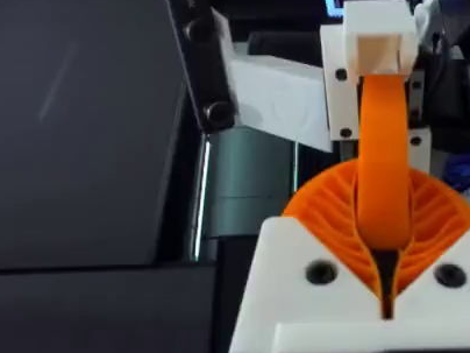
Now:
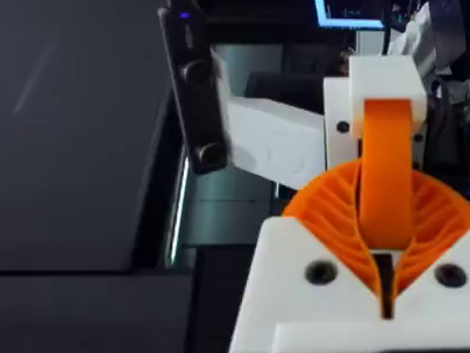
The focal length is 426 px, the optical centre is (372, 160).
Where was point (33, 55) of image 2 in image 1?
[53, 58]
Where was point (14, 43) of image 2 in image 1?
[35, 47]
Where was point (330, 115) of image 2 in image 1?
[329, 64]
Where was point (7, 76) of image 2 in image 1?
[30, 79]
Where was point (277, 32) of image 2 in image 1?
[288, 24]
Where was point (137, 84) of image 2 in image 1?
[154, 82]
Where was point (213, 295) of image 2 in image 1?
[235, 283]
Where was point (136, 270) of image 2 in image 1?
[160, 264]
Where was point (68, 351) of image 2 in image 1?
[99, 341]
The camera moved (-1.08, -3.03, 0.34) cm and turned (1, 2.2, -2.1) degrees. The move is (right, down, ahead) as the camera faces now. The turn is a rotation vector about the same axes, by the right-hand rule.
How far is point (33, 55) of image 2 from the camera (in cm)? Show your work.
Same point in image 1: (53, 58)
Lens distortion: small
Without the rotation = (53, 58) rotated by (-1, -2.2, 2.1) degrees = (32, 51)
Parallax in y = 51 − 55 = -4 px, too small to triangulate
Depth ≈ 264.9 cm
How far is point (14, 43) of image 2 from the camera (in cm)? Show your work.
Same point in image 1: (35, 47)
Lens distortion: small
Without the rotation = (35, 47) rotated by (-1, -2.2, 2.1) degrees = (14, 39)
Parallax in y = 39 − 43 = -4 px, too small to triangulate
Depth ≈ 267.9 cm
